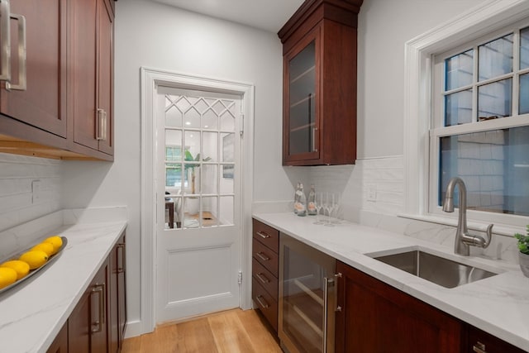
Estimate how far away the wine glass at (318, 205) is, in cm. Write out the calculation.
Edges: (320, 192), (319, 223)
Actual size ~ 27.6 cm
Size in pixels = sqrt((320 - 319)**2 + (223 - 192)**2) = 31 px
Focal length ~ 260 px
Depth = focal length * actual size / size in pixels = 260 * 27.6 / 31 = 231.5 cm
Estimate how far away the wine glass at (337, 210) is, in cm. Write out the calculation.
Edges: (336, 194), (336, 223)
Actual size ~ 23.6 cm
Size in pixels = 223 - 194 = 29 px
Depth = focal length * actual size / size in pixels = 260 * 23.6 / 29 = 211.6 cm
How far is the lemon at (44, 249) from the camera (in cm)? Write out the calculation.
Edges: (34, 246), (54, 252)
Actual size ~ 8.8 cm
Size in pixels = sqrt((54 - 34)**2 + (252 - 246)**2) = 21 px
Depth = focal length * actual size / size in pixels = 260 * 8.8 / 21 = 109.0 cm
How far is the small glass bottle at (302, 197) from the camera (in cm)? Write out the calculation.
Edges: (301, 182), (301, 216)
Actual size ~ 30.4 cm
Size in pixels = 216 - 182 = 34 px
Depth = focal length * actual size / size in pixels = 260 * 30.4 / 34 = 232.5 cm
